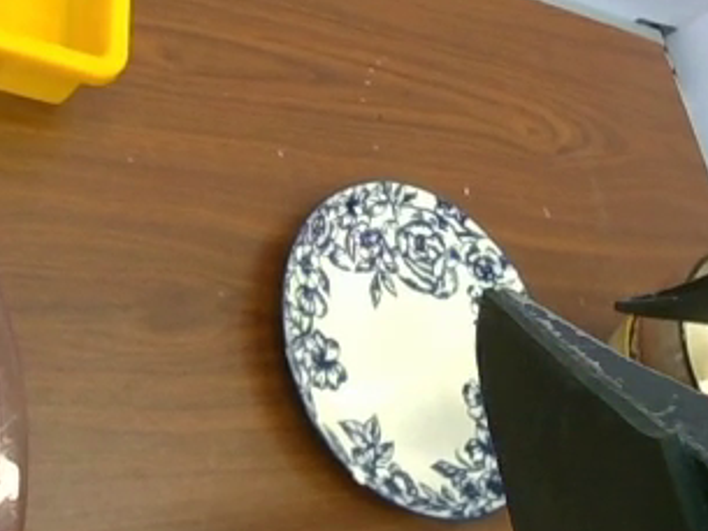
Order the surface at (453, 89) and the surface at (302, 492) by distance to the camera: which is closest? The surface at (302, 492) is nearer the lens.
How far away does the surface at (47, 77) sit from the point where this was shot? [millimetres] I'd say 464 millimetres.
Looking at this photo, what's the depth of the surface at (149, 33)? [millimetres] About 563 millimetres from the camera.
How far into the scene is the surface at (40, 5), counting from the camera? [millimetres] I'd estimate 516 millimetres.
please estimate depth for the surface at (142, 165)
[millimetres] It's 525 millimetres away.
If I'm looking through this camera, how far away is the surface at (439, 406)? [millimetres] Maybe 589 millimetres.
Can you measure the surface at (47, 77) to the surface at (439, 406)? [millimetres] Just about 312 millimetres.
